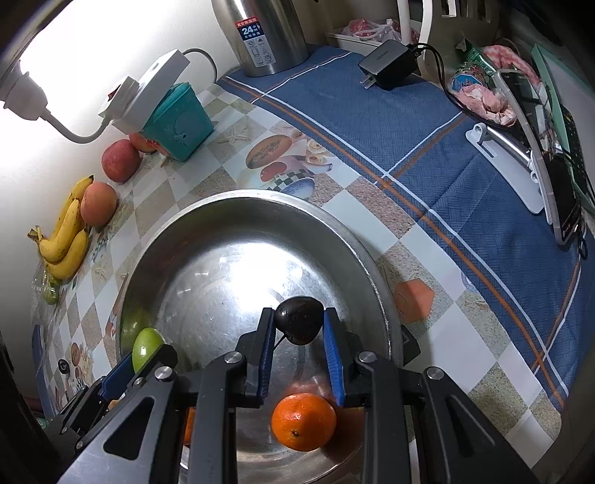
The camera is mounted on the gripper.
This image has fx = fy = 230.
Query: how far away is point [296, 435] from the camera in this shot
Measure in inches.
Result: approx. 4.0 in
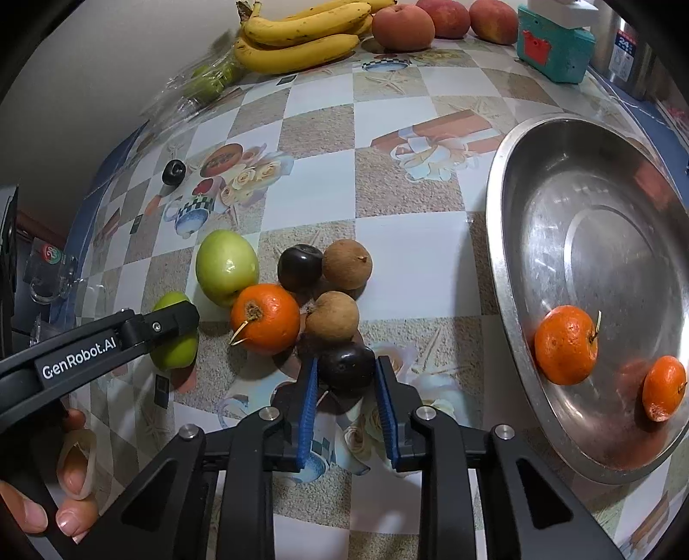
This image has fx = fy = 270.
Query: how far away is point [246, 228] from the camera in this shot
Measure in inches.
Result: approx. 7.0 in
